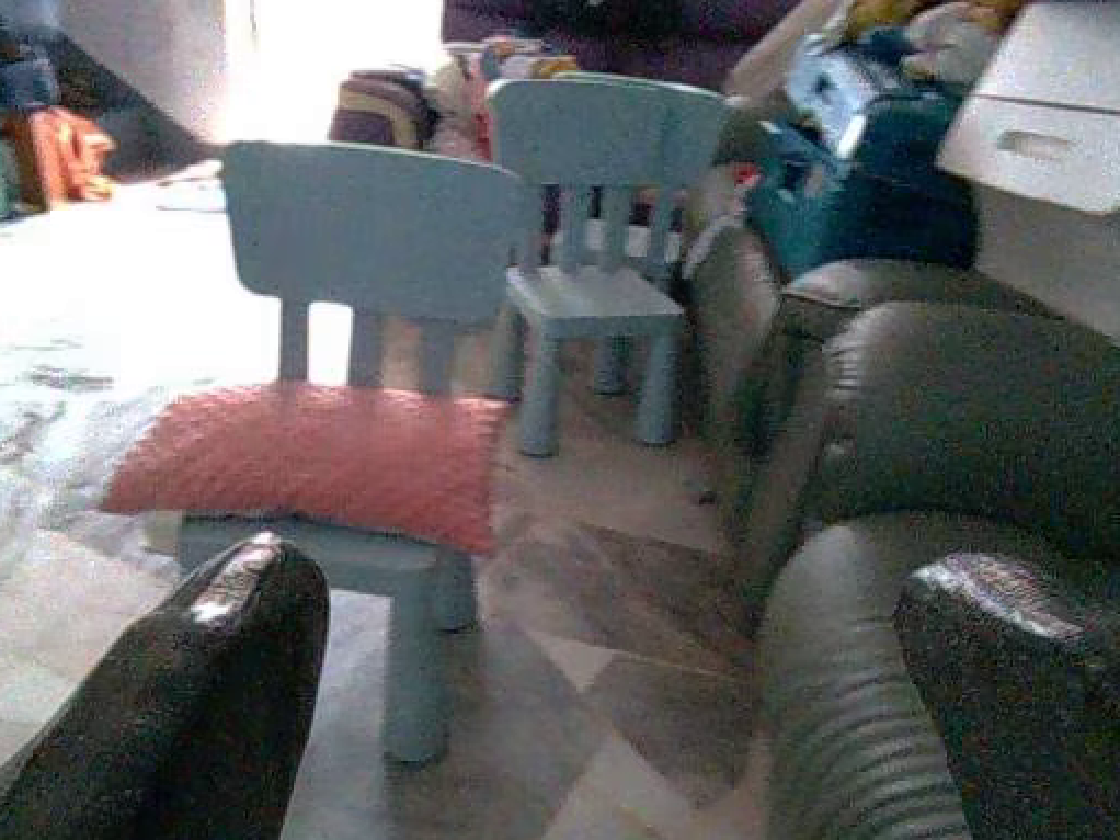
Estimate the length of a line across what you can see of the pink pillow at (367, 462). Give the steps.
Real size ≈ 39.3 cm
Edges: (144, 438), (488, 476)
Size in pixels = √((488 - 144)² + (476 - 438)²) = 346 px
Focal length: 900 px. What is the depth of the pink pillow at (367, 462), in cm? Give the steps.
Depth = focal length · real size / size in pixels = 900 · 39.3 / 346 = 102.2 cm
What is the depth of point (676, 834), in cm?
104.4
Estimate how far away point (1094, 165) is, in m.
0.841
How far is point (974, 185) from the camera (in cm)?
108.7
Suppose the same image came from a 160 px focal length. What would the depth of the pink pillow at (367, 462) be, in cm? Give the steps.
Depth = focal length · real size / size in pixels = 160 · 39.3 / 346 = 18.2 cm
